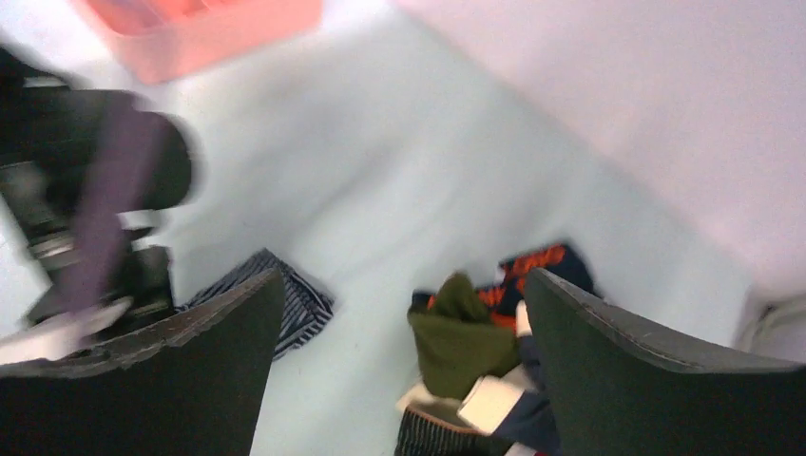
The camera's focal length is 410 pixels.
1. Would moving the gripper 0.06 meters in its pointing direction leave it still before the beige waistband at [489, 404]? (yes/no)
no
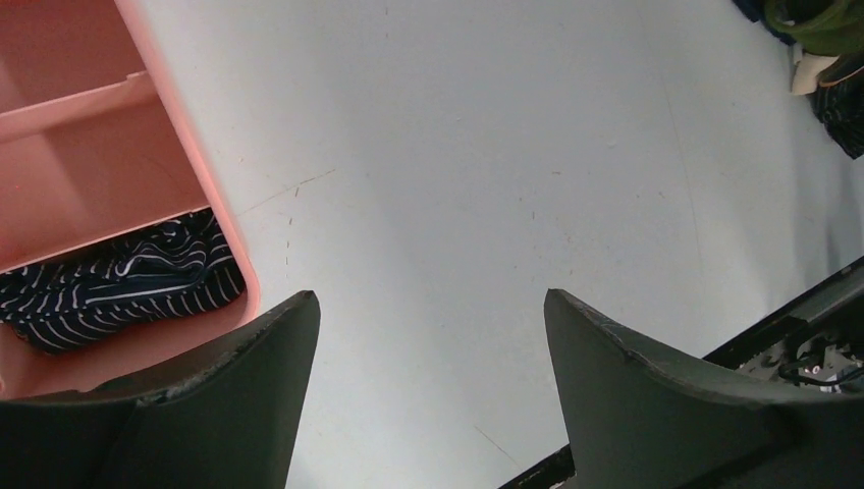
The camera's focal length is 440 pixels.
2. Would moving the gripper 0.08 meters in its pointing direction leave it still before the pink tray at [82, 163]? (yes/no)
yes
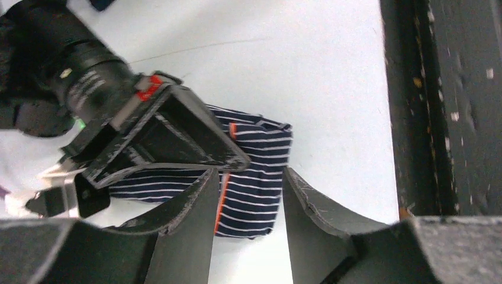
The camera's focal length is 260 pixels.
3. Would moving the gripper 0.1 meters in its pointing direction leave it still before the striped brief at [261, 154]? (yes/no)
no
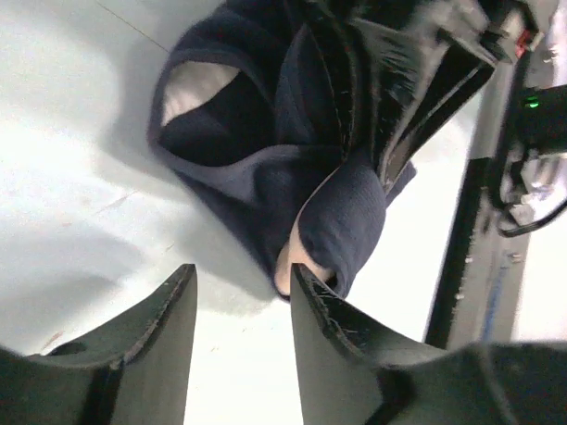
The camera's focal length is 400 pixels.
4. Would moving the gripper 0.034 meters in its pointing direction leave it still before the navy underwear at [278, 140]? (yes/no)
yes
